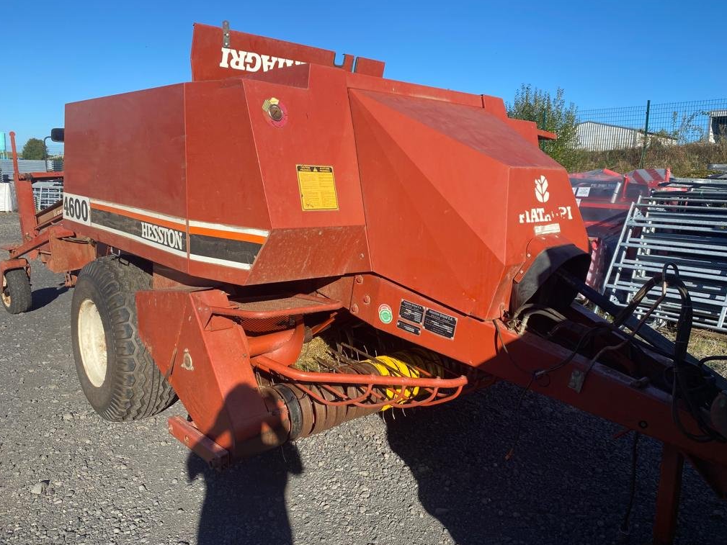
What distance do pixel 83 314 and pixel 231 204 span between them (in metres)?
1.98

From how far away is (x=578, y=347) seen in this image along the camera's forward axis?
2311 mm

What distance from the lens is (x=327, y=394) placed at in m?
2.92

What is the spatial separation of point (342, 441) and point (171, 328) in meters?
1.35

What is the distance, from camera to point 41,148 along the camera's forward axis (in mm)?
37172

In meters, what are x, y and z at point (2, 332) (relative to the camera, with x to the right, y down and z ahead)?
(-3.66, 0.61, 5.71)

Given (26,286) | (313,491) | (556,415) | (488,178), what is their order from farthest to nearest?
1. (26,286)
2. (556,415)
3. (313,491)
4. (488,178)

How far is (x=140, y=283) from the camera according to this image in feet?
11.4

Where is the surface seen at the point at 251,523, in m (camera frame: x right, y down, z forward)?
(-0.55, 1.24, 2.77)

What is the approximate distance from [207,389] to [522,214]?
1686 mm

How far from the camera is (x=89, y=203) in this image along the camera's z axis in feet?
12.4

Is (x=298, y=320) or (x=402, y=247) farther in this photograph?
(x=298, y=320)

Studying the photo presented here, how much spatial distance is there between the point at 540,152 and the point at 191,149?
72.9 inches

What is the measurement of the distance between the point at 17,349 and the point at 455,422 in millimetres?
4007

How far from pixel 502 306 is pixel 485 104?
1482 mm

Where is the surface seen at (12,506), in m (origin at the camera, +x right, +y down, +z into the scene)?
(-1.78, 1.19, 2.87)

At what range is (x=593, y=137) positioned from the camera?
15.3 metres

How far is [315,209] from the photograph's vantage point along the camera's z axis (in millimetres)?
2598

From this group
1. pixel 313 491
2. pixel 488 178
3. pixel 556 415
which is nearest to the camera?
pixel 488 178

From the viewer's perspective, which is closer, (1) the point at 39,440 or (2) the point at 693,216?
(1) the point at 39,440

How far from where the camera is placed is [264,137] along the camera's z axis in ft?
8.17

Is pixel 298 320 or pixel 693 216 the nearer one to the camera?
pixel 298 320

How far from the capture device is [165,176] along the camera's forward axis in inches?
113
